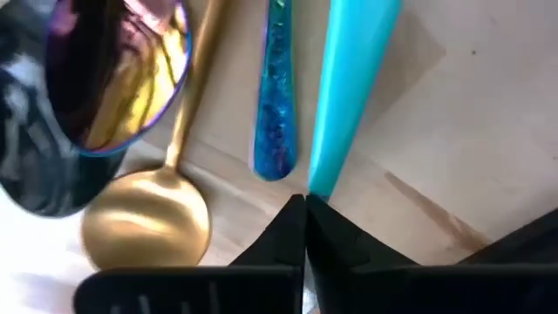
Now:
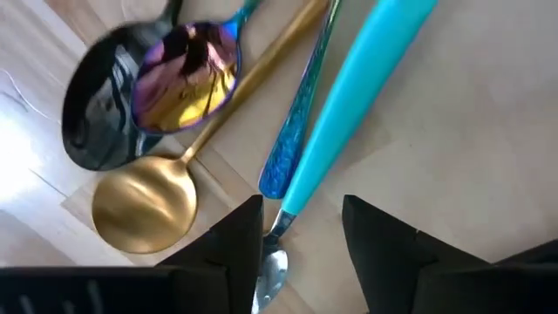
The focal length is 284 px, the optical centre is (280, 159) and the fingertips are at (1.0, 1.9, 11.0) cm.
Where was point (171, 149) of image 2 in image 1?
[148, 158]
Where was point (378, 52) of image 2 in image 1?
out of view
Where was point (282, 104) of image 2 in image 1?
[258, 50]
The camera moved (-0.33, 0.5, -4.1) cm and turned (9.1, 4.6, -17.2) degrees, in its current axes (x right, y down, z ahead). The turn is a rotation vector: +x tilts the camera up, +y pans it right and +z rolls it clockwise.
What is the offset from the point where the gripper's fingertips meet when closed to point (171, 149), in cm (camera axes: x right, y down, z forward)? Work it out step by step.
In image 1: (148, 158)
Lens distortion: small
Corrected for the turn = (148, 158) rotated by (-9.1, -4.6, 17.2) degrees = (119, 159)
Parallax in x = 119 − 171 = -52 px
Pixels from centre = 119 − 280 = -161 px
Depth = (focal length × move right − pixels from centre × move ahead) / parallax = (284 × (-0.33) − (-161) × (-4.1)) / (-52) = (-93.72 − 660.1) / (-52) = -753.82 / (-52) = 14.5 cm
Right of the camera = (x − centre x) × depth / focal length = (171 − 280) × 14.5 / 284 = -5.6 cm
Down from the camera = (y − centre y) × depth / focal length = (149 − 159) × 14.5 / 284 = -0.5 cm
Offset = (right, down, depth) − fingertips = (-5.6, -0.5, 14.5) − (1.0, 1.9, 11.0) = (-6.6, -2.4, 3.5) cm
Would closing now pinch that exact spot? no
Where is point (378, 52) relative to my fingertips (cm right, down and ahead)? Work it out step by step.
In image 1: out of view, so can't triangulate
Estimated depth ≈ 10.8 cm
Right of the camera = (x − centre x) × depth / focal length = (378 − 280) × 10.8 / 284 = 3.7 cm
Down from the camera = (y − centre y) × depth / focal length = (52 − 159) × 10.8 / 284 = -4.1 cm
Offset = (right, down, depth) − fingertips = (3.7, -4.1, 10.8) − (1.0, 1.9, 11.0) = (2.7, -6.0, -0.2) cm
Would closing now pinch that exact spot? no
